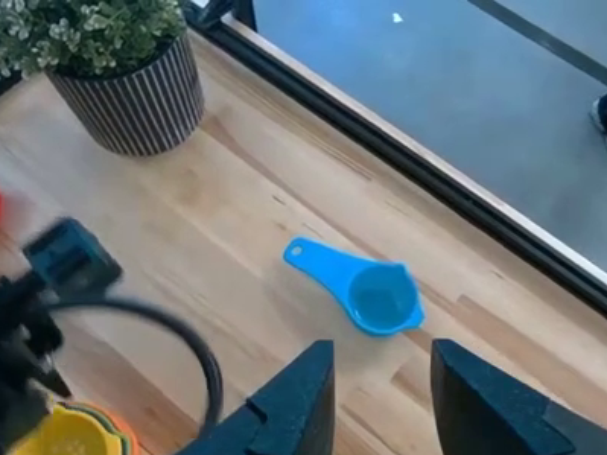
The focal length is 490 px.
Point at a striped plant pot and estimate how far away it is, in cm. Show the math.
Position in the image: (139, 108)
Edge pixels: (81, 120), (199, 86)
Size in pixels = √((199 - 81)² + (120 - 86)²) = 123 px
Physical size ≈ 11.7 cm
Distance from the camera = focal length · physical size / size in pixels = 490 · 11.7 / 123 = 46.6 cm
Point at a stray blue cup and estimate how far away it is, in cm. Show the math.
Position in the image: (371, 288)
Edge pixels: (323, 243), (415, 328)
Size in pixels = √((415 - 323)² + (328 - 243)²) = 125 px
Physical size ≈ 11.5 cm
Distance from the camera = focal length · physical size / size in pixels = 490 · 11.5 / 125 = 45.1 cm
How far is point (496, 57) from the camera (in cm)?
175.2
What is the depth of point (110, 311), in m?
0.459
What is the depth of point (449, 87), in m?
1.686
